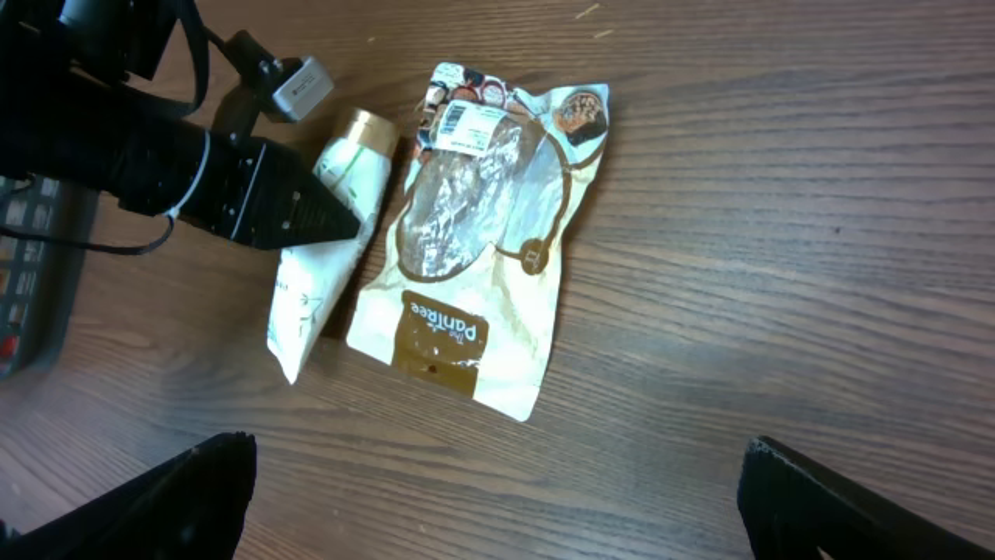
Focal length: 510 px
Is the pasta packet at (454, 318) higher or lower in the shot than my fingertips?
Higher.
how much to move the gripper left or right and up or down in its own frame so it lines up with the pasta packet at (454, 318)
Left: 0.028 m, then down: 0.102 m.
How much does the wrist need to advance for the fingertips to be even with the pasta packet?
0.240 m.
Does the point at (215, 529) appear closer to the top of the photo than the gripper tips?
No.
